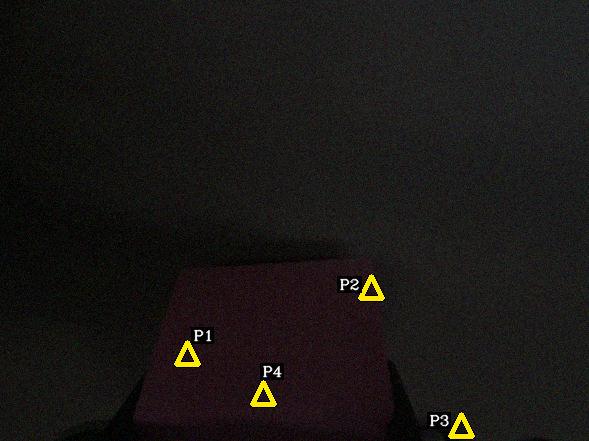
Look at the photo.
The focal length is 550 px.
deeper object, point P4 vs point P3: point P3
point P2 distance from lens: 6 in
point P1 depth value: 5 in
